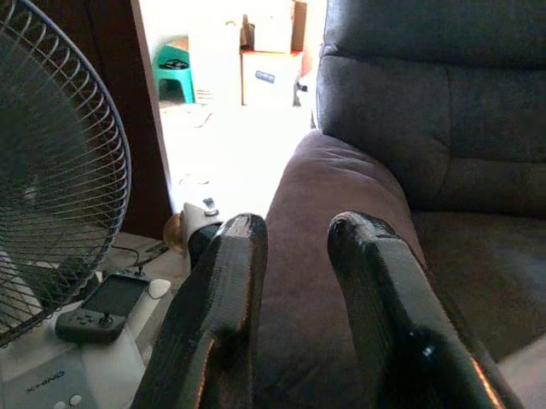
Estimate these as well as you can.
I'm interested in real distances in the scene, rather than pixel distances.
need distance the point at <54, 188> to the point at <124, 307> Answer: Estimated: 12.6 in.
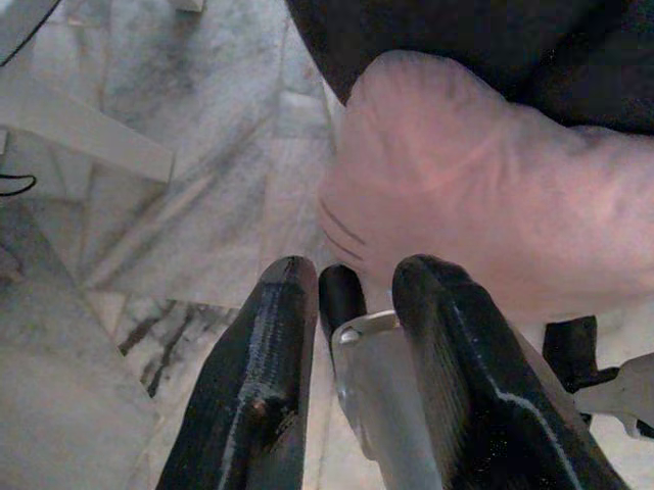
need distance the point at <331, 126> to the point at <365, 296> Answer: Estimated: 10.5 in.
